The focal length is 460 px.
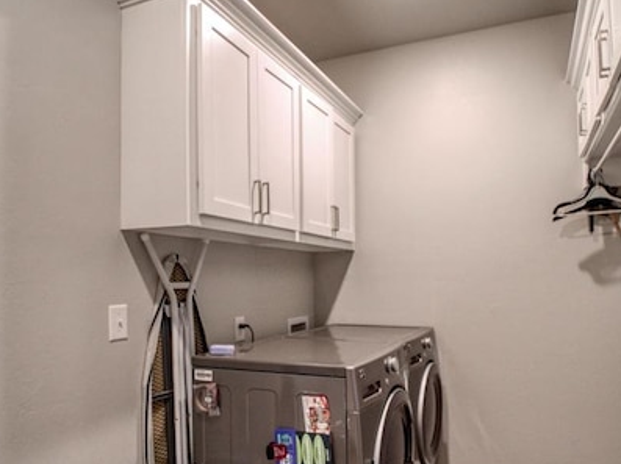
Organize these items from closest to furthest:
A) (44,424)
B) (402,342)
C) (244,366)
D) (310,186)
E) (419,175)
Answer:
(44,424)
(244,366)
(402,342)
(310,186)
(419,175)

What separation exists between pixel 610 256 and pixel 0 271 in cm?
260

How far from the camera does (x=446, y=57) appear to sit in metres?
2.80

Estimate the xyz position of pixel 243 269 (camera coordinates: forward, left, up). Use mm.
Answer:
(2329, 335, -199)

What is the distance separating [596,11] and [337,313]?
6.58 ft

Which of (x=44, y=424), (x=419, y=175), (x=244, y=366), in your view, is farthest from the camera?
(x=419, y=175)

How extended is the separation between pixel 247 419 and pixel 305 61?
1589mm

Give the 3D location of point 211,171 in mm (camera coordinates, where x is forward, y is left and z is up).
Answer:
(1614, 331, 198)

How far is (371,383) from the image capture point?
1541 mm

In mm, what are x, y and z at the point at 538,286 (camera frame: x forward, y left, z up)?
(2449, -1247, -305)

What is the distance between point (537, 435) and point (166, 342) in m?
2.01

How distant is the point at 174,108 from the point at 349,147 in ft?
4.74

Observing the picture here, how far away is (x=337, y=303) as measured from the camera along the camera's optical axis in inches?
117

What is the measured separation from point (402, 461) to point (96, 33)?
1913 millimetres

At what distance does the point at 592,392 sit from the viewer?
2.29m

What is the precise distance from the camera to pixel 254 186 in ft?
6.02

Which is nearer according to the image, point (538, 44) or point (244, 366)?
point (244, 366)

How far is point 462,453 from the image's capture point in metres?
2.52

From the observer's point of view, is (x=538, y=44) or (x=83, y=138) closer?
(x=83, y=138)

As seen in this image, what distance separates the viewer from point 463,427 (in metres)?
2.53

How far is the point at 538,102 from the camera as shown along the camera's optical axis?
8.40 feet

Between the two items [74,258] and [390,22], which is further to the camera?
[390,22]

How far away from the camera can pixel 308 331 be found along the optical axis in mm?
2594
